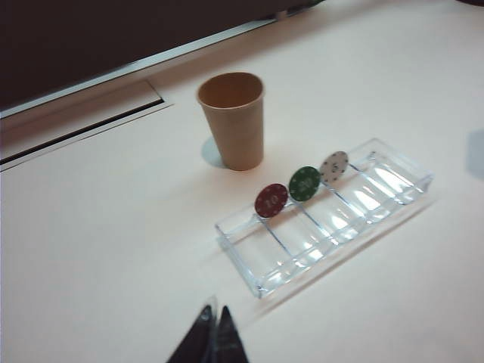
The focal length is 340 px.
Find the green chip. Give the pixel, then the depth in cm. [304, 184], 34.6 cm
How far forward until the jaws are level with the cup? 26.7 cm.
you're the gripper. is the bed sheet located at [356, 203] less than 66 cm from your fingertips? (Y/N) No bed sheet in view.
